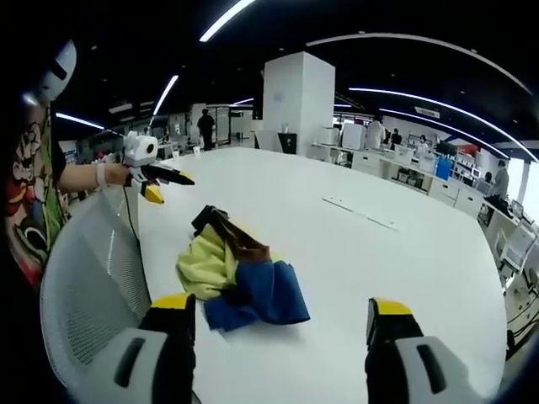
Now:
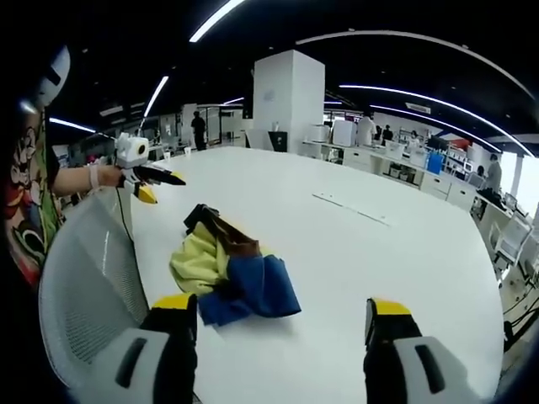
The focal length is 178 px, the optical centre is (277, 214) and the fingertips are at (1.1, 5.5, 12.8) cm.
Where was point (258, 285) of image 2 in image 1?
[267, 291]
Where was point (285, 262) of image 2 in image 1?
[294, 267]
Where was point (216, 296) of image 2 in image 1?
[222, 301]
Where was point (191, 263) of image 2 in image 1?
[198, 265]
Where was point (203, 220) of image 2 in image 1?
[211, 223]
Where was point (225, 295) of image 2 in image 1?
[232, 300]
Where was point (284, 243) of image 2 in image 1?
[293, 247]
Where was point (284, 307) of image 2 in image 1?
[292, 314]
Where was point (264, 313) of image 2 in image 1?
[271, 320]
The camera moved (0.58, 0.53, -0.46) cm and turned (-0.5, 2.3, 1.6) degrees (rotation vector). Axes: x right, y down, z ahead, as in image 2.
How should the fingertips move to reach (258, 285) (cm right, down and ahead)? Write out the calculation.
In image 1: (267, 291)
Lens distortion: small
Corrected for the turn = (267, 291) rotated by (0.5, -2.3, -1.6) degrees = (262, 290)
Parallax in y = 290 - 285 = 5 px, too small to triangulate
Estimated depth ≈ 20.8 cm
Right of the camera ≈ -2.4 cm
Down from the camera ≈ 8.8 cm
From the fingertips = (right, down, depth) - fingertips = (-2.4, 8.8, 20.8) - (1.1, 5.5, 12.8) = (-3.5, 3.3, 8.0) cm
Is that point where the fingertips would close? no
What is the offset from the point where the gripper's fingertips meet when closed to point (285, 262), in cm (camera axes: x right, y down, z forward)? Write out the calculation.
In image 1: (294, 267)
Lens distortion: small
Corrected for the turn = (294, 267) rotated by (0.5, -2.3, -1.6) degrees = (288, 265)
Parallax in x = 288 - 285 = 3 px, too small to triangulate
Estimated depth ≈ 32.4 cm
Right of the camera ≈ 1.5 cm
Down from the camera ≈ 8.9 cm
From the fingertips = (right, down, depth) - fingertips = (1.5, 8.9, 32.4) - (1.1, 5.5, 12.8) = (0.4, 3.4, 19.6) cm
Is that point where the fingertips would close? no
